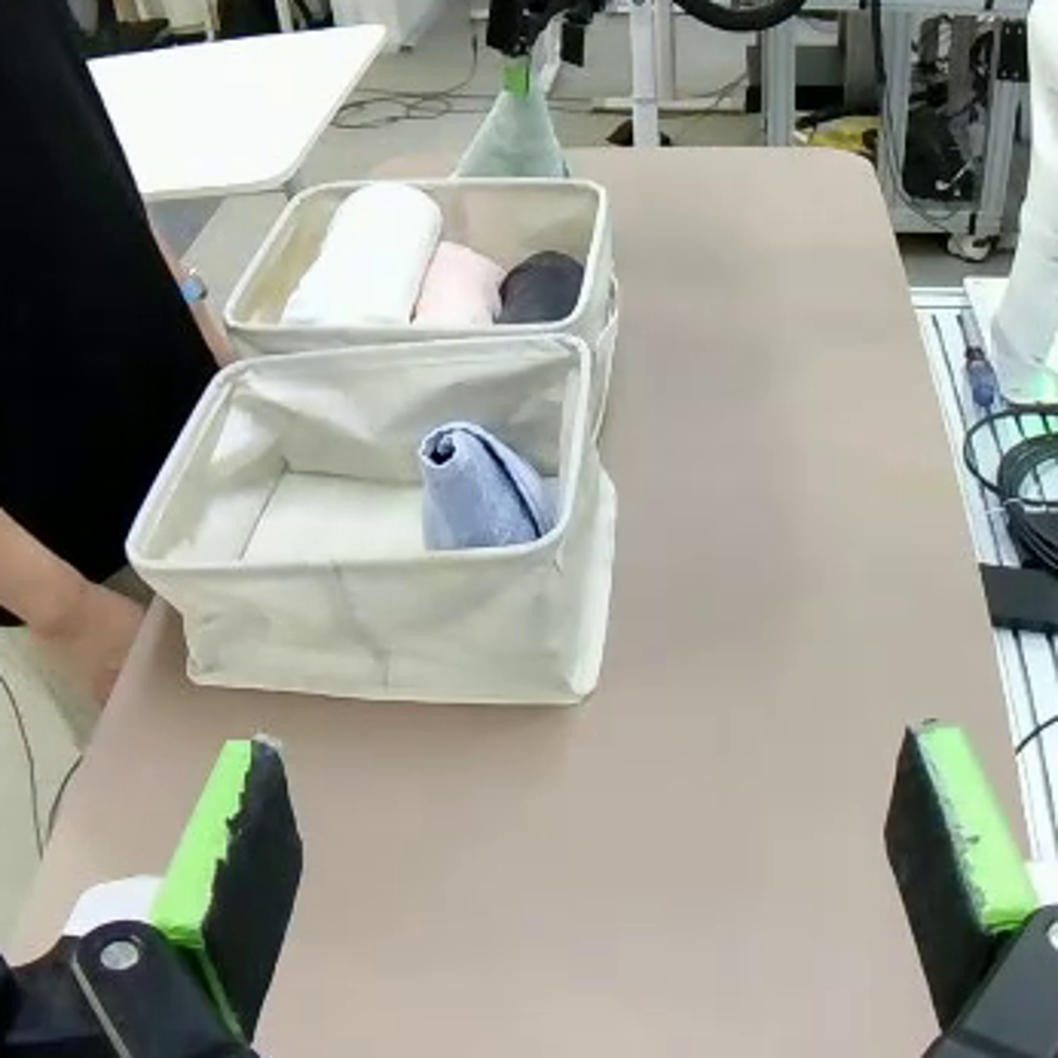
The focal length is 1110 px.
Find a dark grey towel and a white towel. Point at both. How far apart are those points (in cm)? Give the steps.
Dark grey towel: at (524, 288), depth: about 91.0 cm
White towel: at (362, 282), depth: about 83.5 cm
Gap in the image plane: about 12.2 cm
Depth gap = 91.0 - 83.5 = 7.5 cm
Distance = sqrt(gap in the image plane^2 + depth gap^2) = sqrt(12.2^2 + 7.5^2) = 14.3 cm
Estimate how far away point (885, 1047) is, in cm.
50.1
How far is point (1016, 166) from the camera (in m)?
2.60
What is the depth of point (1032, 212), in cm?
105.1
